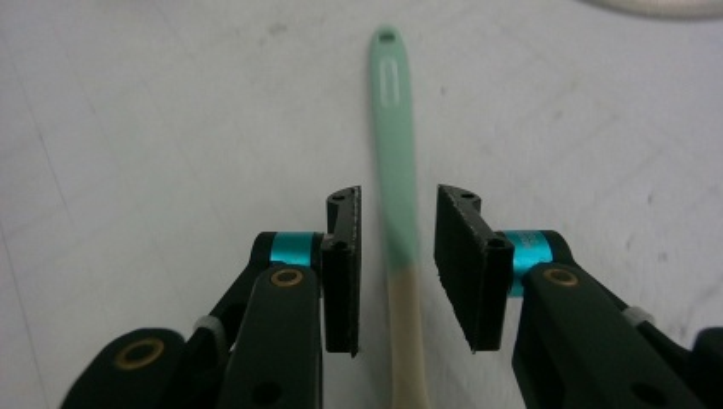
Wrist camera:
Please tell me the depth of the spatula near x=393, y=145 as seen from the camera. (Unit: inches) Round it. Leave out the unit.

5

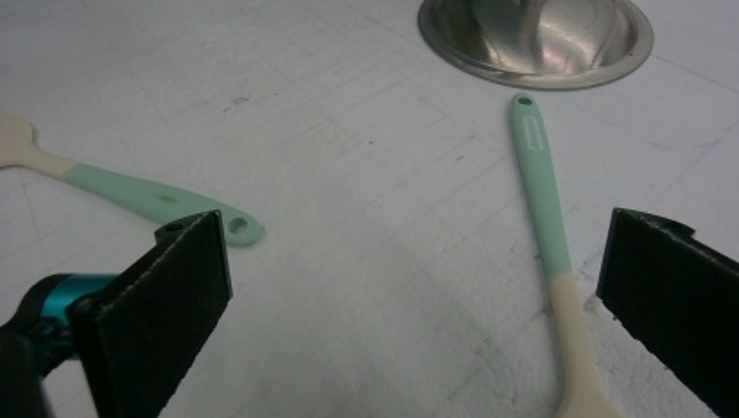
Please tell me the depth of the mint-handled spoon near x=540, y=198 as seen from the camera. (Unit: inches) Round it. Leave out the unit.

6

